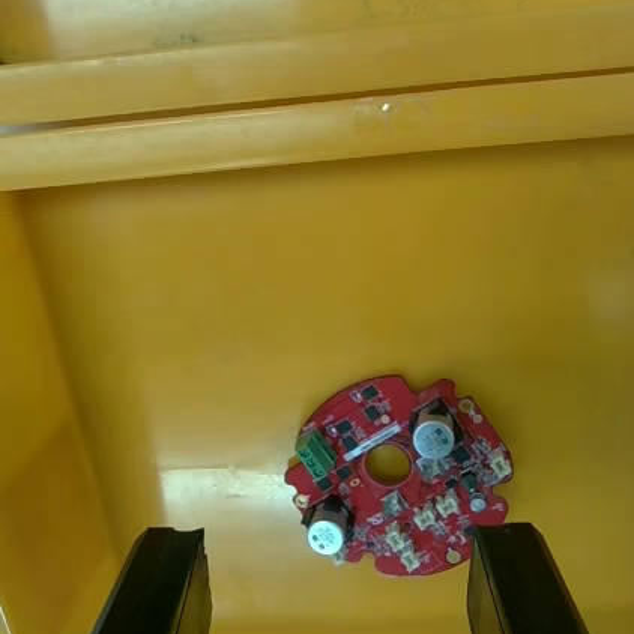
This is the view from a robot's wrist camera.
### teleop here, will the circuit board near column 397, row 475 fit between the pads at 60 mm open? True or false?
false

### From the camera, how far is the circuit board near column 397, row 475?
25.2 cm

